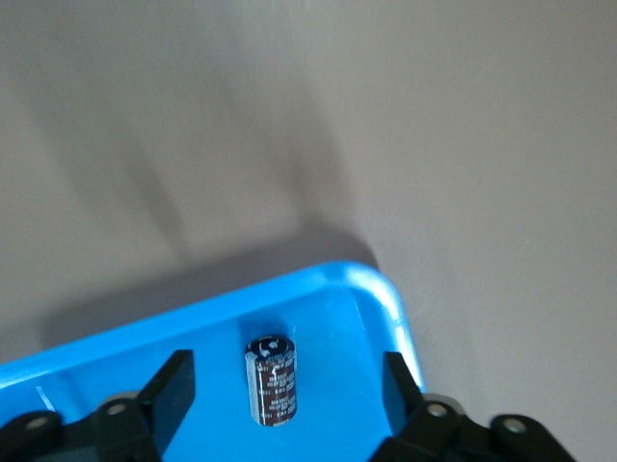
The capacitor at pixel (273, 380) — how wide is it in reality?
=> 2.8 cm
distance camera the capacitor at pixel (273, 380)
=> 21.7 cm
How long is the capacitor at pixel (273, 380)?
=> 5.4 cm
